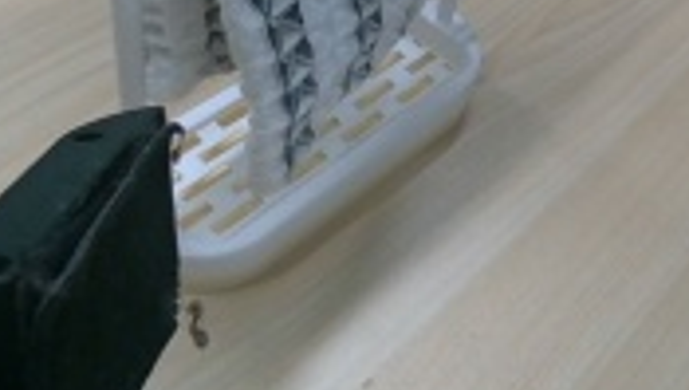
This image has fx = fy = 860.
* **the surface at x=438, y=65 z distance from camera:** 364 millimeters
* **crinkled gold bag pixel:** no crinkled gold bag in view
* **depth of the surface at x=84, y=198:** 80 millimeters
* **the rack near x=344, y=163 distance from viewpoint:** 313 millimeters
